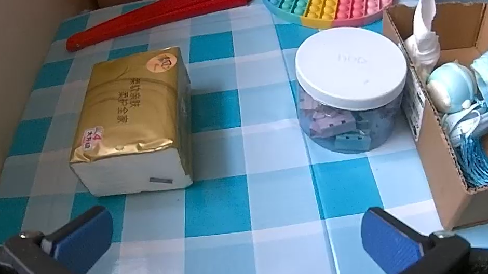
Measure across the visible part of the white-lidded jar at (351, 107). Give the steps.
Real span ≈ 12.0 cm
Edges: (351, 27), (351, 152)
Span in the image = 152 − 27 = 125 px
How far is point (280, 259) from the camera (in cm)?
29.0
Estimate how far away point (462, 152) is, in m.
0.299
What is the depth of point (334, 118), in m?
0.328
